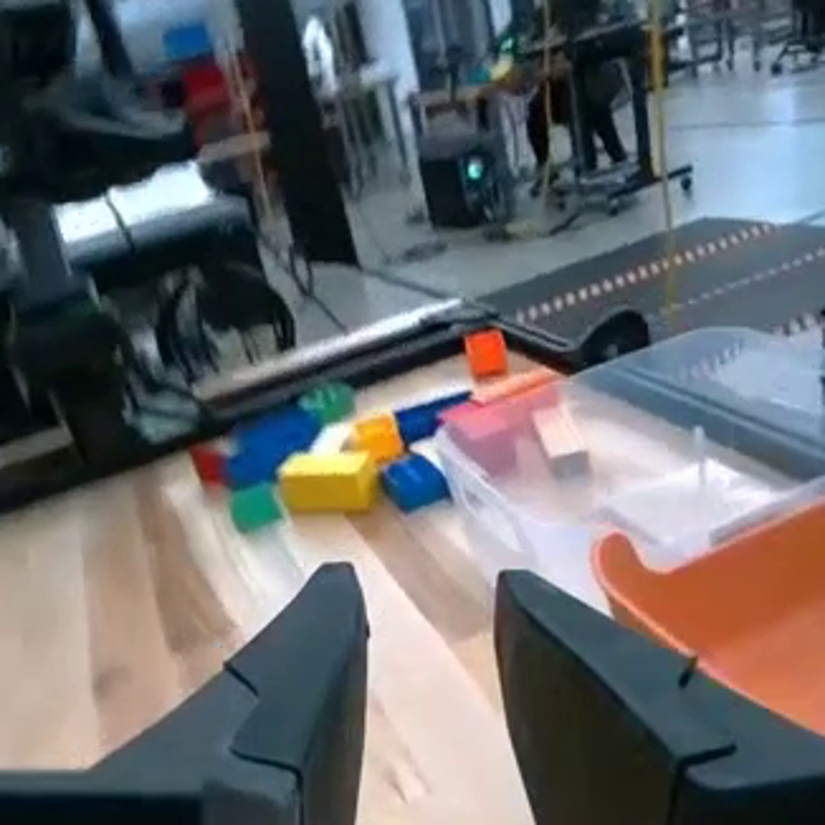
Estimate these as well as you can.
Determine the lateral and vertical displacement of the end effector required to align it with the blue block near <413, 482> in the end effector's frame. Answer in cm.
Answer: right: 2.7, down: 14.4
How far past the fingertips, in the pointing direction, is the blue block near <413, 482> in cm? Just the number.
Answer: 39.6
